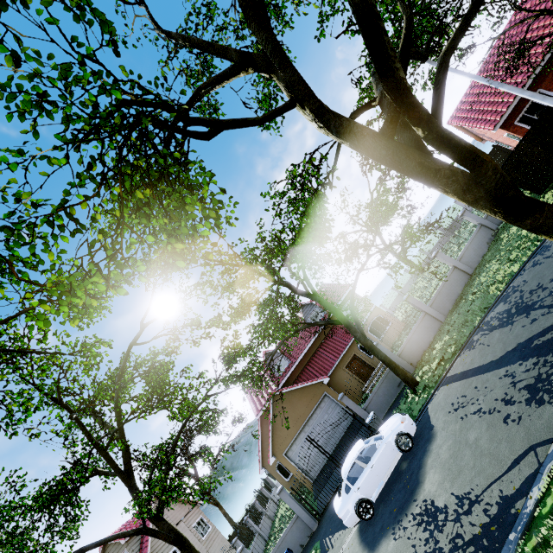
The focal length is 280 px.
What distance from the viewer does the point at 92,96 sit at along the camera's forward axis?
3641mm

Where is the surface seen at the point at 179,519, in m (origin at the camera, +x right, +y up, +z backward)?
(-8.06, -20.18, -22.94)

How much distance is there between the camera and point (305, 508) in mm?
14508

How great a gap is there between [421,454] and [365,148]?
33.8 feet

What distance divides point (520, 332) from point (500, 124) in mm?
16412

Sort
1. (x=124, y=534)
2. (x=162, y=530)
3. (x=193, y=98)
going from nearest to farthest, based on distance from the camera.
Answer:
(x=193, y=98)
(x=124, y=534)
(x=162, y=530)

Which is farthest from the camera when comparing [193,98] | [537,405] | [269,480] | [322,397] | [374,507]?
[269,480]

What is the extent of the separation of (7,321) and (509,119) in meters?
27.9

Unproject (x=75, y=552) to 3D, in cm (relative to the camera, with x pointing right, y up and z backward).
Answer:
(-733, -1007, -1009)

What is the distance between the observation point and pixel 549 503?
4746 millimetres

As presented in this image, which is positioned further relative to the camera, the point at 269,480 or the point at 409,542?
the point at 269,480

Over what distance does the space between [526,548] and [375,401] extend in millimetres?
11574

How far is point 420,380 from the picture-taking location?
14.0 meters

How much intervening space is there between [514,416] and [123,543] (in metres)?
24.7

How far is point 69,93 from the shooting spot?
339cm

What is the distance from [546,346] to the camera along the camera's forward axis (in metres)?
7.20

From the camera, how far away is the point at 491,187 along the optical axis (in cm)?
383

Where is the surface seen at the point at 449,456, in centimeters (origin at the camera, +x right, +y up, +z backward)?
(501, -521, -800)

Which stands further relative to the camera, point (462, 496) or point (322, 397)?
point (322, 397)

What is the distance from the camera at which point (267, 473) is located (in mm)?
33469

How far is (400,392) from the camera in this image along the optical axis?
51.1ft

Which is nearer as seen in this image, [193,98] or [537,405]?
[193,98]

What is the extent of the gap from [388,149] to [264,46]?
2595mm
